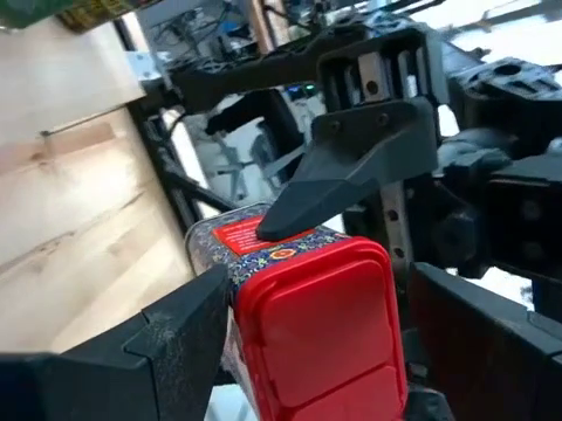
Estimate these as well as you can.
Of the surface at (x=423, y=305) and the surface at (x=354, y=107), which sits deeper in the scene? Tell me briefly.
I think the surface at (x=354, y=107).
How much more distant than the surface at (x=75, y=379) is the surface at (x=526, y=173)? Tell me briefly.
Roughly 116 millimeters farther from the camera.
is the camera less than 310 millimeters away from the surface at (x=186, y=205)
No
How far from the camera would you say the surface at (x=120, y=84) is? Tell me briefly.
It's roughly 386 millimeters from the lens.
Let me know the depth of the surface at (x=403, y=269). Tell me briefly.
Approximately 180 millimeters.
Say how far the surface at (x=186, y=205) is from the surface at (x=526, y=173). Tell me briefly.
About 642 millimeters apart.
